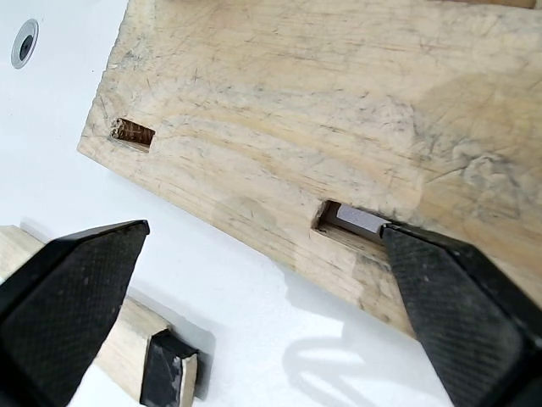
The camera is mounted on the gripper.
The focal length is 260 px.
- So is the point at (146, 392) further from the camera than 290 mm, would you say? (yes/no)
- no
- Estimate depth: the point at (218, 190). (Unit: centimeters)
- It's 12.5 cm away.
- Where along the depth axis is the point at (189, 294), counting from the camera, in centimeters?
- Around 15.0 cm.
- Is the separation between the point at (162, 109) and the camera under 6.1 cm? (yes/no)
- no
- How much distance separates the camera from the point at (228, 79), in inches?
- Somewhere near 4.8 in.
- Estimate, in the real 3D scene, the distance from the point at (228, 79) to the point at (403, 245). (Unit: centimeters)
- Around 10.5 cm, point to point.
